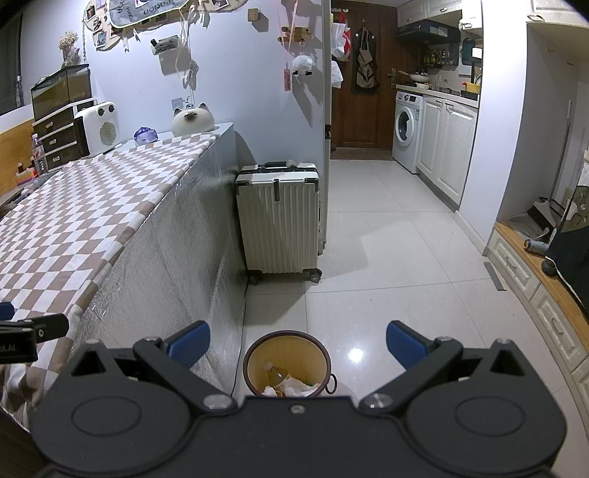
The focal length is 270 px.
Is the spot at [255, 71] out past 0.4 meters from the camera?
yes
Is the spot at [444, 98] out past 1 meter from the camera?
yes
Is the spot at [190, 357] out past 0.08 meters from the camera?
yes
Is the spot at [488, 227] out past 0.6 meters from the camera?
yes
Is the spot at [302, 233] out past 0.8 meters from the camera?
yes
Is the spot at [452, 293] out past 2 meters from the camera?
no
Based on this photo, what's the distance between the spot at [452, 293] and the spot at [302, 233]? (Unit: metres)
0.84
